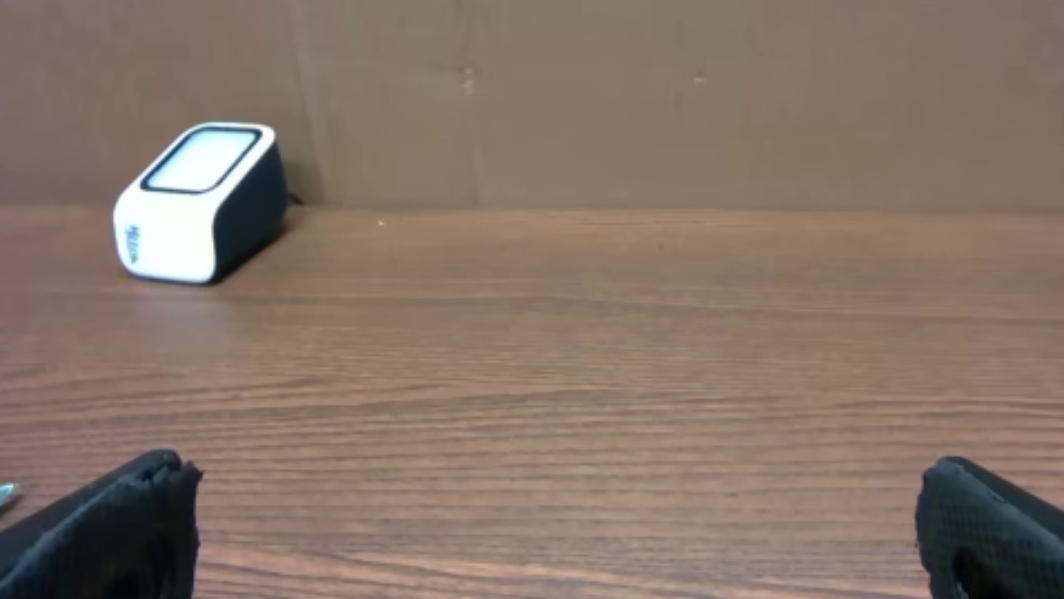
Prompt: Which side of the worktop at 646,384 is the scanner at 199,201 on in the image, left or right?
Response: Left

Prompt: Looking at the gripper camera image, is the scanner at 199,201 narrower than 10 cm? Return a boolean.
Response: False

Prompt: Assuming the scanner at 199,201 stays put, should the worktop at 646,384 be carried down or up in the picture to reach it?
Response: Up

